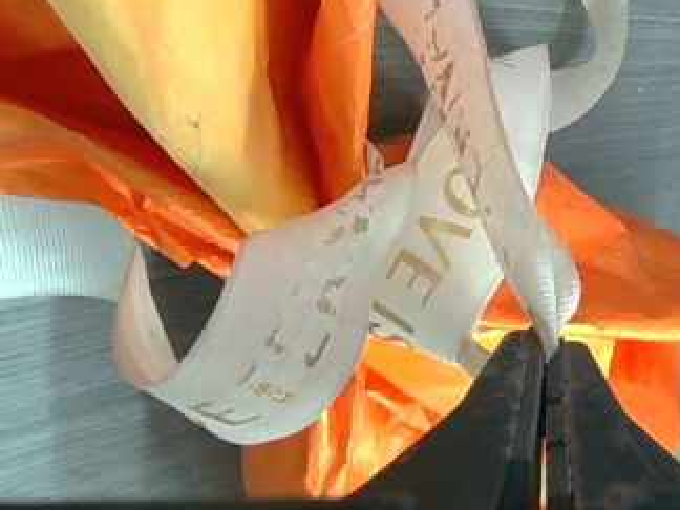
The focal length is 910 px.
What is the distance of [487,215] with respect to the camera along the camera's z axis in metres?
0.144

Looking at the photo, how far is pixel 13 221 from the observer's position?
20.0cm

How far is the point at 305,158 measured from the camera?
0.161 m

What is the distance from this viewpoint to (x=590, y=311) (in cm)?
21.5

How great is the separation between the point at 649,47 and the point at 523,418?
264 mm

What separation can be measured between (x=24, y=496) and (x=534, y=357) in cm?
15.2

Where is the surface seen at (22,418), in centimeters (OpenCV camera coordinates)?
(-6.8, 3.6, 22.2)

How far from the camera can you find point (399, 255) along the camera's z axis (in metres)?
0.155

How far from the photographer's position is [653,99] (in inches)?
13.54

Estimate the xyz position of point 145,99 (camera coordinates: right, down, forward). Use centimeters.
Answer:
(-2.5, -2.1, 12.9)

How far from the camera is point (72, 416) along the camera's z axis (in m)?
0.230

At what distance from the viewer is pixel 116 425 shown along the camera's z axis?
240mm

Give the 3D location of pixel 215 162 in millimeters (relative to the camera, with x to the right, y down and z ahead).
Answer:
(-18, -14, 143)

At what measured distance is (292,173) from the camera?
0.158 m

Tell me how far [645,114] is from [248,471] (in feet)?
0.661
